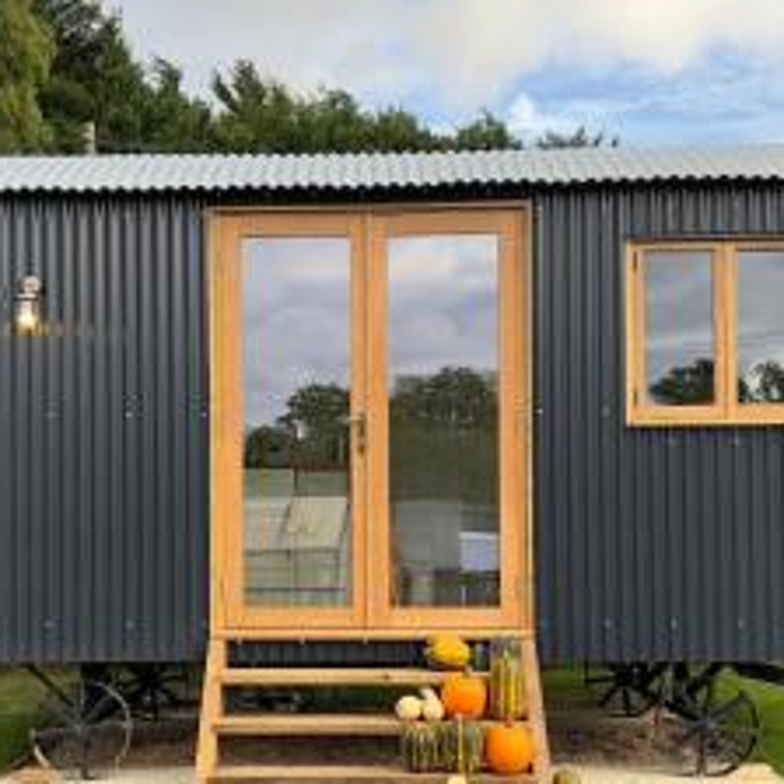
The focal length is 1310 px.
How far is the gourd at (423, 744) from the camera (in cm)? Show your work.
Edge pixels: (421, 722), (421, 773)
True size ≈ 21.8 cm
Size in the image = 773 - 722 = 51 px
Distance from the camera = focal length * true size / size in the image = 1310 * 21.8 / 51 = 560.0 cm
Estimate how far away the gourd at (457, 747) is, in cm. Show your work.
Edge pixels: (460, 720), (460, 773)
True size ≈ 22.3 cm
Size in the image = 773 - 720 = 53 px
Distance from the camera = focal length * true size / size in the image = 1310 * 22.3 / 53 = 551.2 cm
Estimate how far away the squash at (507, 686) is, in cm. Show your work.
Edge pixels: (505, 641), (509, 720)
True size ≈ 34.9 cm
Size in the image = sqrt((509 - 505)^2 + (720 - 641)^2) = 79 px
Distance from the camera = focal length * true size / size in the image = 1310 * 34.9 / 79 = 578.7 cm
